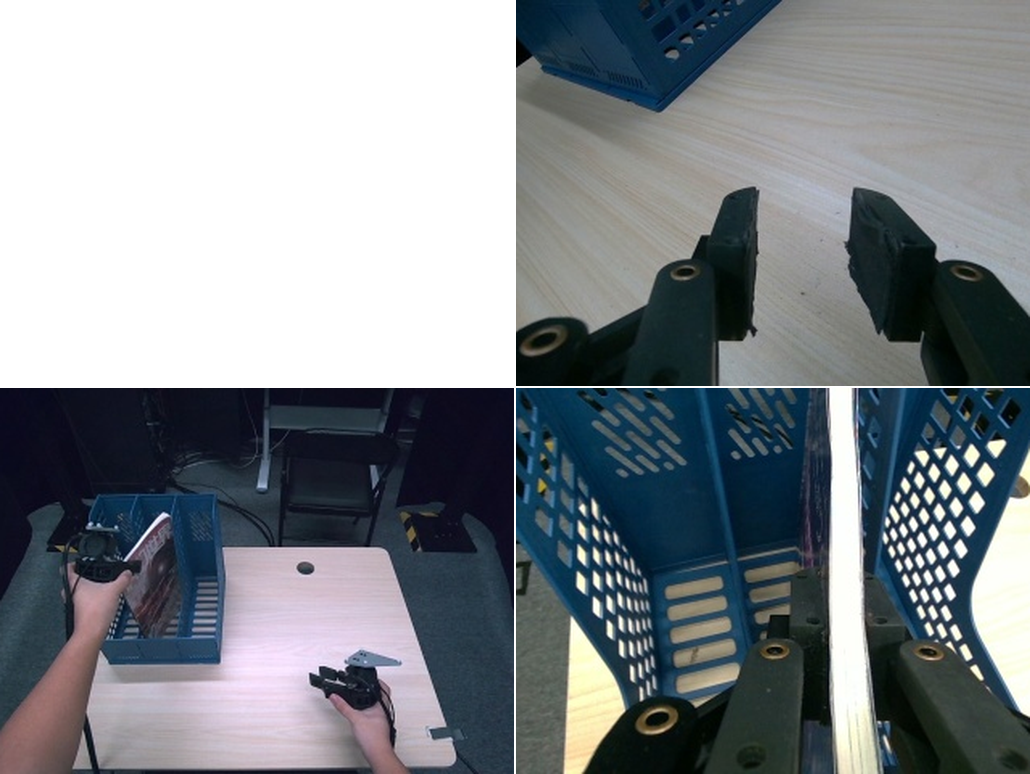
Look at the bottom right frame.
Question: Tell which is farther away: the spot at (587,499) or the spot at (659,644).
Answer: spot at (659,644)

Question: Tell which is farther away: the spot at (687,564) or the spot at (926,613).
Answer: spot at (687,564)

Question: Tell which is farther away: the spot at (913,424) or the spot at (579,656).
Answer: spot at (579,656)

